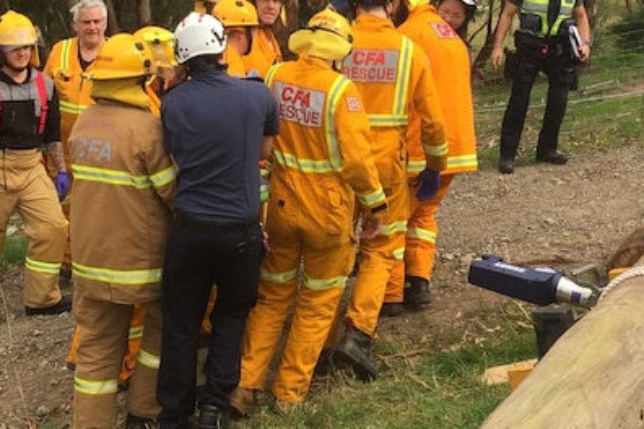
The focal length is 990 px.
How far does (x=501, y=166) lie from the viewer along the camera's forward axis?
8.72 meters

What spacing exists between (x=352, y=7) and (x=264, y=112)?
1923 millimetres

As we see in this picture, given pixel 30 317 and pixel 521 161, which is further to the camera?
pixel 521 161

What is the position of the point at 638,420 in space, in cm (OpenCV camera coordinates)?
(98, 63, 324)

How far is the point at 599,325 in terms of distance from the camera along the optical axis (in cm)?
358

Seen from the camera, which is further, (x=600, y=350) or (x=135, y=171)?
(x=135, y=171)

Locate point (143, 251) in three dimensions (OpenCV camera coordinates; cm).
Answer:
(-78, 16, 431)

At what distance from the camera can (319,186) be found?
4591 millimetres

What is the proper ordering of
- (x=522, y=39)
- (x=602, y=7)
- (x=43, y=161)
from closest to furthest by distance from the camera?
(x=43, y=161)
(x=522, y=39)
(x=602, y=7)

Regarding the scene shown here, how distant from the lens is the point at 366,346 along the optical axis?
5.04m

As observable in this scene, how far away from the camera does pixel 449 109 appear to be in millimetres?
5807

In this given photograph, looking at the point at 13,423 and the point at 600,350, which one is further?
the point at 13,423

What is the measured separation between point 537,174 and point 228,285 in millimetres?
4871

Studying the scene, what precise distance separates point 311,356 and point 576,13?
189 inches

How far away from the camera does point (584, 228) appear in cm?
690

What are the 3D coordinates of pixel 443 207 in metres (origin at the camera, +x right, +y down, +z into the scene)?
(0.95, -0.07, 7.94)

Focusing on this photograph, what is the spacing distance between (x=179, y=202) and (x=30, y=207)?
2417 millimetres

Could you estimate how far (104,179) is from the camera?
427 cm

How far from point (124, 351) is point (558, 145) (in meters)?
6.11

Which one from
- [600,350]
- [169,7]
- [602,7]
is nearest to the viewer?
[600,350]

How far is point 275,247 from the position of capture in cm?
477

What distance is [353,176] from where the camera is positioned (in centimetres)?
456

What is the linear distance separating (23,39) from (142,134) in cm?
218
